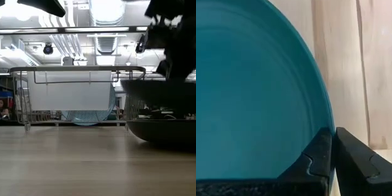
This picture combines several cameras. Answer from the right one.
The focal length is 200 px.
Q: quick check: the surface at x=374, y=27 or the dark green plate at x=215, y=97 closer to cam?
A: the dark green plate at x=215, y=97
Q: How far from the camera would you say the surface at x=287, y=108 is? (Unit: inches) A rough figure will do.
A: around 5 in
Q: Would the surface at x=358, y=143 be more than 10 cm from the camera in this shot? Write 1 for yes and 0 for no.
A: 0
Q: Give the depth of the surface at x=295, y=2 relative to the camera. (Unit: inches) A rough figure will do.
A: around 8 in
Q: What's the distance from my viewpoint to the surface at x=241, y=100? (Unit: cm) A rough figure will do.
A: around 14 cm
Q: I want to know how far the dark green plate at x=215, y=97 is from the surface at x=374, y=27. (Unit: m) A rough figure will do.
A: around 0.15 m
